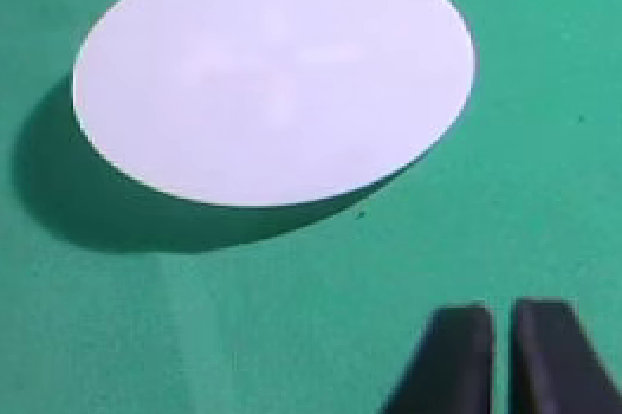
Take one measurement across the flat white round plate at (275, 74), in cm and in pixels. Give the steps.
True size ≈ 11.9 cm
Edges: (71, 89), (477, 62)
Apparent size = sqrt((477 - 71)^2 + (89 - 62)^2) = 407 px
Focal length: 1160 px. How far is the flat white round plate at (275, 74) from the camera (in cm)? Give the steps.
Depth = focal length * true size / apparent size = 1160 * 11.9 / 407 = 33.9 cm
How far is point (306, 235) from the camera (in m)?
0.306
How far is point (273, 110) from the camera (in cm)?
33.6
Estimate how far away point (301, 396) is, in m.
0.268
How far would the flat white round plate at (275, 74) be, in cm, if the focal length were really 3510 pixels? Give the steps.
Depth = focal length * true size / apparent size = 3510 * 11.9 / 407 = 102.6 cm
